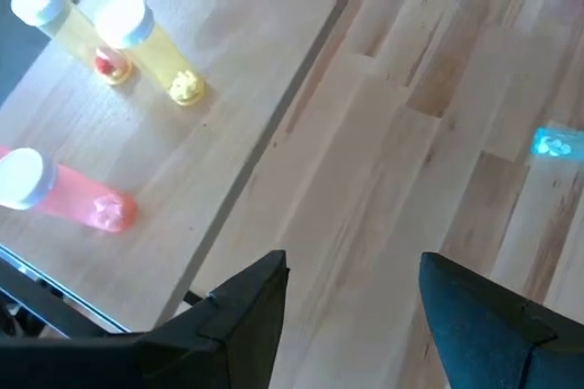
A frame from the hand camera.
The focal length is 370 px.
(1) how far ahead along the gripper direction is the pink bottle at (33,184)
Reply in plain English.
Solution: To be level with the pink bottle at (33,184), the gripper must still advance 1.9 inches.
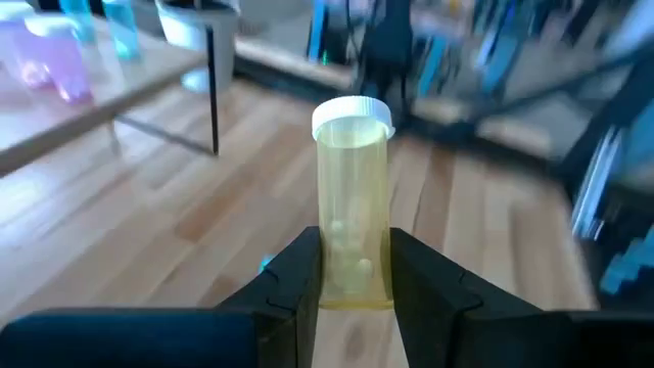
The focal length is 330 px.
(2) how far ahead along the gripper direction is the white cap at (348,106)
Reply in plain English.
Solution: To be level with the white cap at (348,106), the gripper must still advance 0.3 inches.
